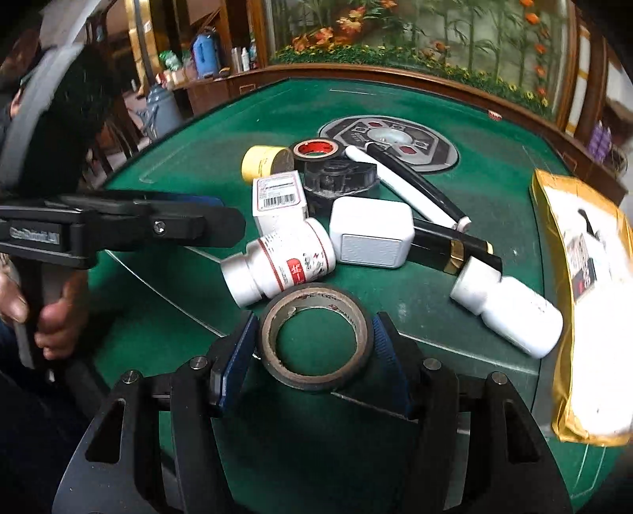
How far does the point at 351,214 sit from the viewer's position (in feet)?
0.459

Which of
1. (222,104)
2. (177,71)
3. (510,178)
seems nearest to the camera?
(510,178)

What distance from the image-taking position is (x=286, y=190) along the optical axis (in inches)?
6.38

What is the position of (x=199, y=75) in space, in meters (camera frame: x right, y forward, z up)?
(-0.804, 1.224, 1.301)

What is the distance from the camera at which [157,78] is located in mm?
1268

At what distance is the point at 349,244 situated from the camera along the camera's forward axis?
14.2 centimetres

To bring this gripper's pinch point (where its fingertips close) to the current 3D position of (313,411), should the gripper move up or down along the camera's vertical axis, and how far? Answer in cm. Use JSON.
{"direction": "down", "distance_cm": 4.1}

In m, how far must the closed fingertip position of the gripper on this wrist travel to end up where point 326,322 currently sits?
0.011

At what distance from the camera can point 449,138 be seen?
0.301 meters

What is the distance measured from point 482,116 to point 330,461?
2.260 ft

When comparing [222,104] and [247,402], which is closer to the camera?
[247,402]

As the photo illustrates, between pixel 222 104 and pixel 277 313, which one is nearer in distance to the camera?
pixel 277 313

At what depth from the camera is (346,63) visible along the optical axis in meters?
1.014

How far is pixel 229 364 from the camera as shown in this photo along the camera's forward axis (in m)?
0.076

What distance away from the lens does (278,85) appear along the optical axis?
1.893 ft

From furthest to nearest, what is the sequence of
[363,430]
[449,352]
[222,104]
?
[222,104]
[449,352]
[363,430]

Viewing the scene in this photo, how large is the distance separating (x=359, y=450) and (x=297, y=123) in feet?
1.285

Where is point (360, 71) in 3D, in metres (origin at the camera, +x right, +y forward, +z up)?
(0.247, 0.980, 0.975)

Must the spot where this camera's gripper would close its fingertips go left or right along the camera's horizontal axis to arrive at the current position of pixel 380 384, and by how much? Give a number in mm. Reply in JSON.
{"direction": "right", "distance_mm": 34}

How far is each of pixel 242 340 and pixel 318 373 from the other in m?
0.050

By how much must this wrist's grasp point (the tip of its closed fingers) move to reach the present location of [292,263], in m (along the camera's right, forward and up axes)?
(-0.012, -0.002, 0.034)

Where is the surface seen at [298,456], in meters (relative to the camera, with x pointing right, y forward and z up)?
(-0.007, 0.091, -0.098)

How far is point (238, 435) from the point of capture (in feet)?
0.321

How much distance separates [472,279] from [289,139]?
0.277 metres

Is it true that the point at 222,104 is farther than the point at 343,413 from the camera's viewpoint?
Yes

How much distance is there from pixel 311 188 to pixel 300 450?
16.3cm

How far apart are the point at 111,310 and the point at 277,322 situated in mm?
147
